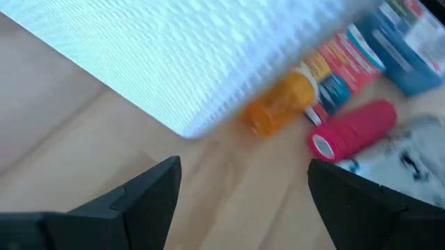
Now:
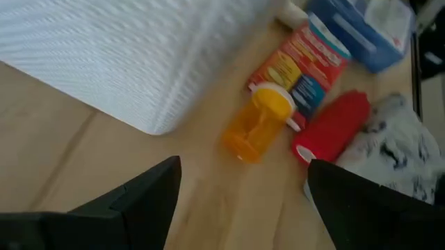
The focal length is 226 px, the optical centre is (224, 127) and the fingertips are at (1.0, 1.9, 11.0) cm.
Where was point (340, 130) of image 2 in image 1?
[361, 130]
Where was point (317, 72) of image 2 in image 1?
[347, 75]
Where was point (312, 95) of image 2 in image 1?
[338, 94]
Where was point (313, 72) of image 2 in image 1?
[343, 74]
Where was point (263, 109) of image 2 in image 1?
[287, 90]
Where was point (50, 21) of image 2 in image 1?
out of view
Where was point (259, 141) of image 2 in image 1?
[277, 116]
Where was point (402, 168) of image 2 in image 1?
[423, 181]
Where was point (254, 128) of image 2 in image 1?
[276, 103]
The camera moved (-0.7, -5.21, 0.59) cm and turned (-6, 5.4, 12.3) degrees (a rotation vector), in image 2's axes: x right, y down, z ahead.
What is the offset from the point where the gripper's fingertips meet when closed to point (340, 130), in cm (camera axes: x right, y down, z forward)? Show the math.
Same point in image 1: (361, 130)
Lens distortion: small
With the camera's turn undone = (361, 130) rotated by (6, -5.4, -12.3) degrees = (330, 81)
Disparity in y = 81 − 130 = -49 px
Pixels from centre = 81 − 127 = -46 px
Depth = (focal length × move down − pixels from centre × move ahead) ÷ disparity = (226 × (-5.21) − (-46) × 0.59) ÷ (-49) = (-1177.46 − (-27.14)) ÷ (-49) = -1150.32 ÷ (-49) = 23.5 cm
Right of the camera ≈ 12.2 cm
Down from the camera ≈ 0.4 cm
Offset = (right, down, depth) − fingertips = (12.2, 0.4, 23.5) − (1.0, 1.9, 11.0) = (11.2, -1.5, 12.5) cm
Would closing now pinch that exact spot? no
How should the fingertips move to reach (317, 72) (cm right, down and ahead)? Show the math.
Same point in image 1: (347, 75)
Lens distortion: small
With the camera's turn undone = (347, 75) rotated by (6, -5.4, -12.3) degrees = (309, 29)
Disparity in y = 29 − 72 = -43 px
Pixels from centre = 29 − 127 = -98 px
Depth = (focal length × move down − pixels from centre × move ahead) ÷ disparity = (226 × (-5.21) − (-98) × 0.59) ÷ (-43) = (-1177.46 − (-57.82)) ÷ (-43) = -1119.64 ÷ (-43) = 26.0 cm
Right of the camera = (x − centre x) × depth ÷ focal length = (317 − 224) × 26.0 ÷ 226 = 10.7 cm
Down from the camera = (y − centre y) × depth ÷ focal length = (72 − 127) × 26.0 ÷ 226 = -6.3 cm
Offset = (right, down, depth) − fingertips = (10.7, -6.3, 26.0) − (1.0, 1.9, 11.0) = (9.7, -8.2, 15.0) cm
Would closing now pinch that exact spot? no
